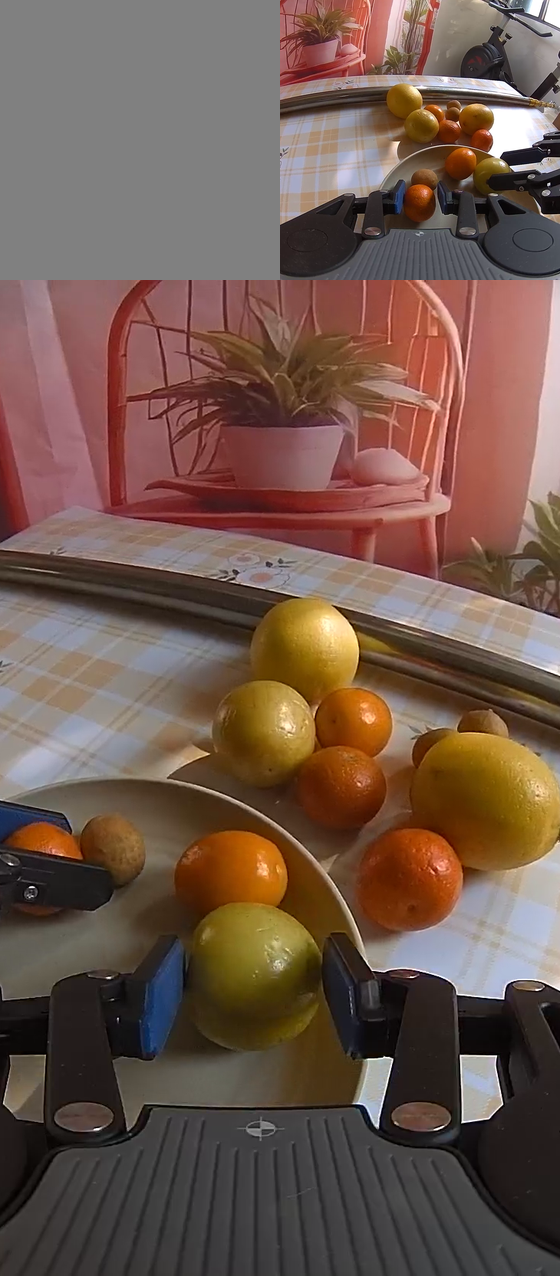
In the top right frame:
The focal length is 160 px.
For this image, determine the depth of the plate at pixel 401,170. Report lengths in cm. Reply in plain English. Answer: 16.9 centimeters from the camera.
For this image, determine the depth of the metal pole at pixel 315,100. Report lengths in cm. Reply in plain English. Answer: 23.6 centimeters from the camera.
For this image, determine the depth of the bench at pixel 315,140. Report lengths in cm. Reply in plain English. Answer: 20.1 centimeters from the camera.
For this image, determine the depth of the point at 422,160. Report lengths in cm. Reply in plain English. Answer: 18.7 centimeters from the camera.
